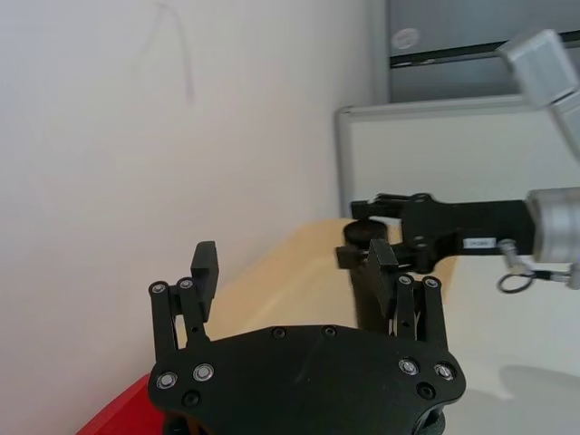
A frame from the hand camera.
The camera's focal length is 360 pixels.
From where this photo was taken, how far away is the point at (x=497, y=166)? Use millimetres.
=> 689 mm
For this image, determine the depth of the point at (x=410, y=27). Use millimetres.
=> 946 mm
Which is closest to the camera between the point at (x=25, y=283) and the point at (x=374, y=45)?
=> the point at (x=25, y=283)
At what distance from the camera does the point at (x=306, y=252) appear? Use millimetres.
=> 618 mm
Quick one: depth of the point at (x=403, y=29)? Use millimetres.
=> 955 mm
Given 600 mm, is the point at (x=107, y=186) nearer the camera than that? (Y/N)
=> Y
